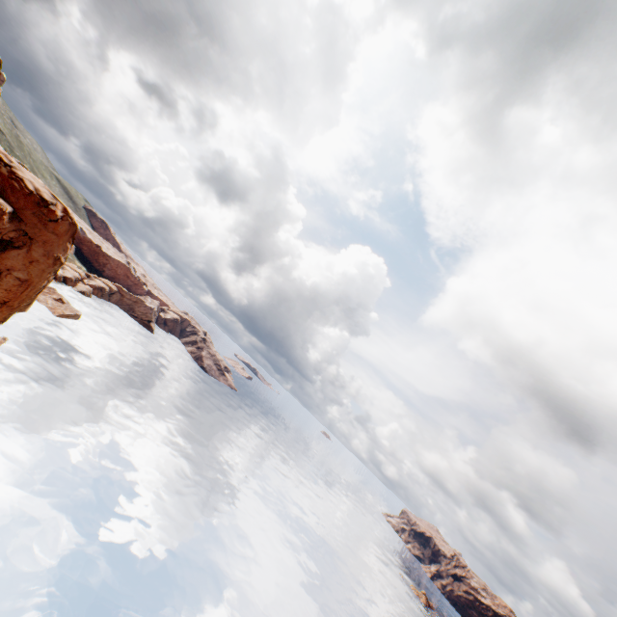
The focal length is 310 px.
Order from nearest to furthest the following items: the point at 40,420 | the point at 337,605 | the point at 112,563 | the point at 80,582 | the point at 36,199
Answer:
the point at 80,582 < the point at 112,563 < the point at 40,420 < the point at 36,199 < the point at 337,605

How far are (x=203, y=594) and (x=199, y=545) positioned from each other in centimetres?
656

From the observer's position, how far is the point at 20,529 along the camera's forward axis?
83.2ft

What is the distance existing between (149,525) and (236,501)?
2438cm

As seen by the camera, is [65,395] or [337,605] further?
[337,605]

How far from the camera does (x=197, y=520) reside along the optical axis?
4419 centimetres

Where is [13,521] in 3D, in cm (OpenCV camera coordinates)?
(-2438, 1754, 2545)

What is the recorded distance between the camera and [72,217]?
50.0 m

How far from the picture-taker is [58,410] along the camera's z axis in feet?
134

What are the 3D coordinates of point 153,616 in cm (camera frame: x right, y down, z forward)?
(-1393, 2774, 2778)

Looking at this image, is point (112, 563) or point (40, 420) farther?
point (40, 420)

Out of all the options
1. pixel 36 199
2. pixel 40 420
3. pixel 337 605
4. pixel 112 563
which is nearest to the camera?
pixel 112 563

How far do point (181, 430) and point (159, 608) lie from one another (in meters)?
38.9

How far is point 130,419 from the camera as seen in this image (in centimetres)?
5306

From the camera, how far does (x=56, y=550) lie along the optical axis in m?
26.1

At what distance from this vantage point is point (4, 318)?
46.7 meters

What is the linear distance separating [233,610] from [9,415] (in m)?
33.5

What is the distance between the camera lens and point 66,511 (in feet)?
97.6

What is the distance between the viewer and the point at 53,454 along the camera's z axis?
34.3 metres

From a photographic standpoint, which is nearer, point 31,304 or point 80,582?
point 80,582

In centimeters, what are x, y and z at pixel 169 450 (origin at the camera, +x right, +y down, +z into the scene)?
(-2455, 2506, 5438)

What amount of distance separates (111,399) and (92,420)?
9.66m

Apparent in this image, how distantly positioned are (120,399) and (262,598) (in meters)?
38.8
